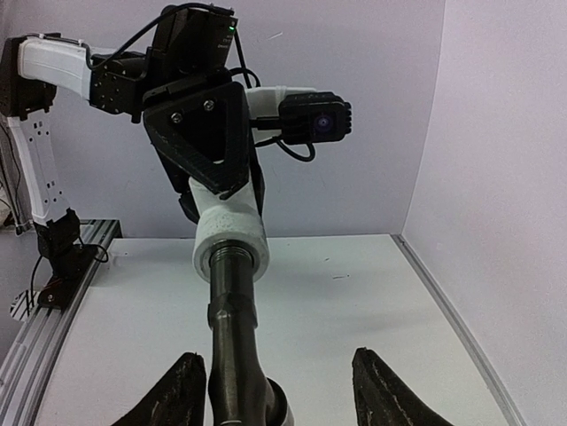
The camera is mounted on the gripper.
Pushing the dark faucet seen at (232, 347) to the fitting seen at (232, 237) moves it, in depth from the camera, farther
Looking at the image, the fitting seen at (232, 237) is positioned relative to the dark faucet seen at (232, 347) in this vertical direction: up.
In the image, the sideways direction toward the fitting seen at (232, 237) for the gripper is left.
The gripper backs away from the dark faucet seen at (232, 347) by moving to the right.
